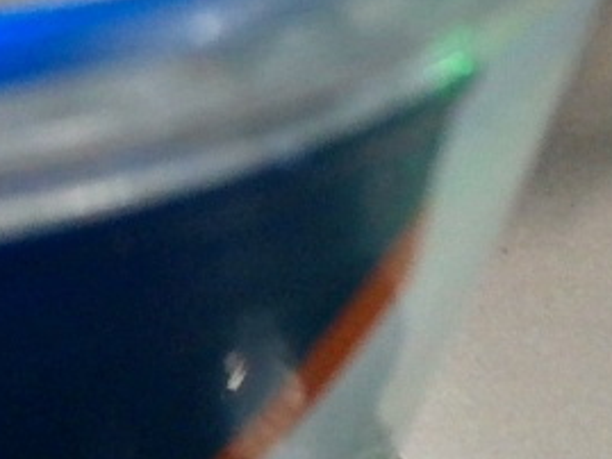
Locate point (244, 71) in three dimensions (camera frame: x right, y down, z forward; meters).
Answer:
(-0.008, -0.021, 0.116)

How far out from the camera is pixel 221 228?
11.9 centimetres

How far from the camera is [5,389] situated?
10.1cm

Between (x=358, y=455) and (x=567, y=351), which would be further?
(x=567, y=351)

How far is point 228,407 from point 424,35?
57mm

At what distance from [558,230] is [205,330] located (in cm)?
5.9

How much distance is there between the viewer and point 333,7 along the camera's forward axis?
0.380ft

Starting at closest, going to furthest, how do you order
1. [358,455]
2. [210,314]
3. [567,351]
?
[210,314], [358,455], [567,351]

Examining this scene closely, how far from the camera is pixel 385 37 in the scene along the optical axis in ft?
0.393

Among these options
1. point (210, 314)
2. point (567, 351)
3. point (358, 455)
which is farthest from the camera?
point (567, 351)

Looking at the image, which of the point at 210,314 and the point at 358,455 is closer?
the point at 210,314

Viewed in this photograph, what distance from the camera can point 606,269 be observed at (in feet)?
0.492

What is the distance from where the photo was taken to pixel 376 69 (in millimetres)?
122

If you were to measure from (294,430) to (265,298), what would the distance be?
0.066 ft

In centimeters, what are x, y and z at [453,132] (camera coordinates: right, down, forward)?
(2.1, -1.4, 13.2)

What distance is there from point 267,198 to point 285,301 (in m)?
0.016

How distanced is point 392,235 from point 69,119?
0.054m

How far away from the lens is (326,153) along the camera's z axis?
125 mm

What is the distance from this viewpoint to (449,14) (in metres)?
0.121

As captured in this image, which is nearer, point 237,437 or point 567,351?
point 237,437

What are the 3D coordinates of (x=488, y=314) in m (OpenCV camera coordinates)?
(0.031, 0.014, 0.162)

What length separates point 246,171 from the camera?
120 mm

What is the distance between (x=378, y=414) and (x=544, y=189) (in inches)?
2.08
